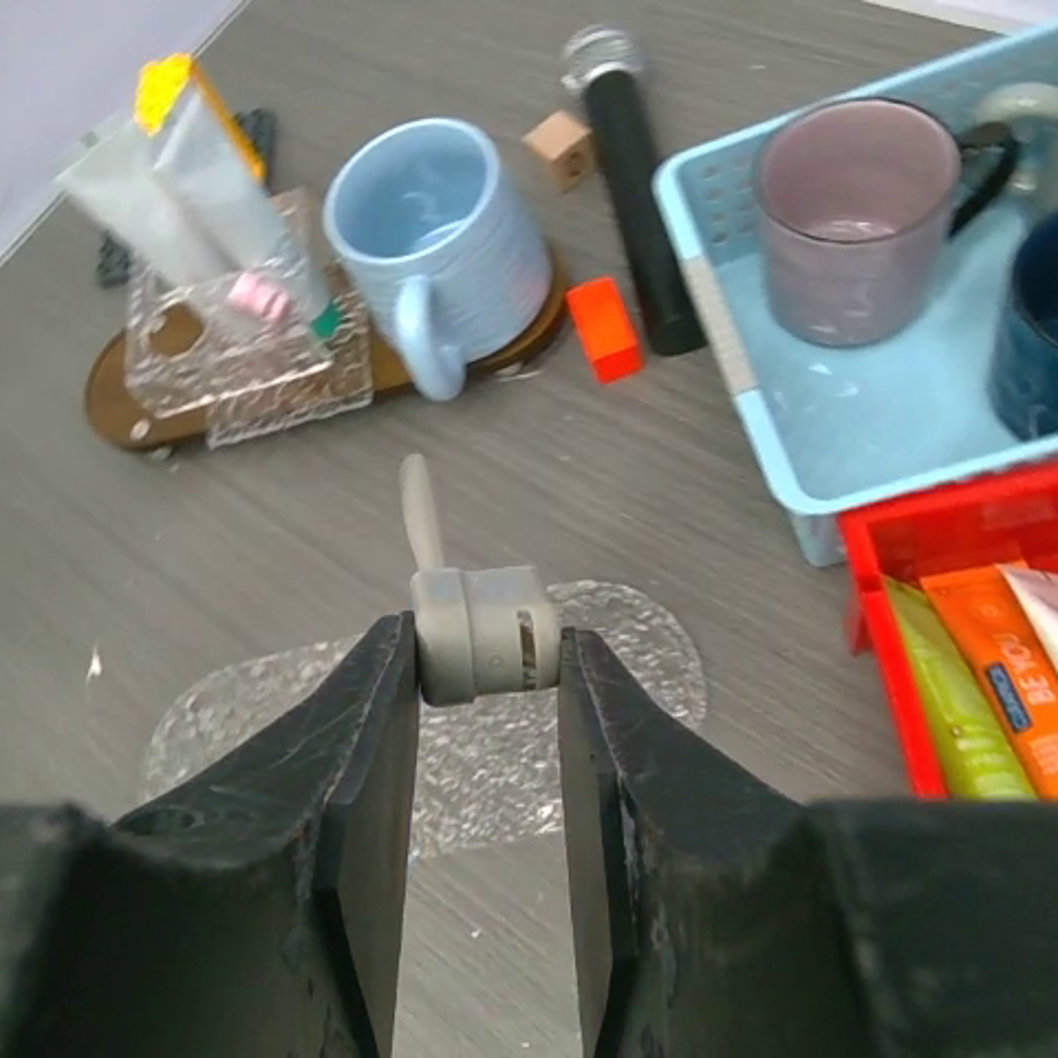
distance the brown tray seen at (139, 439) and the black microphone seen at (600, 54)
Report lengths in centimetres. roughly 35.9 cm
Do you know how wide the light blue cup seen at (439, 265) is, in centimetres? roughly 9.5 cm
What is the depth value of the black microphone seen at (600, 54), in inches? roughly 22.4 in
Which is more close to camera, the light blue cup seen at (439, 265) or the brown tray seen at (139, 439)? the light blue cup
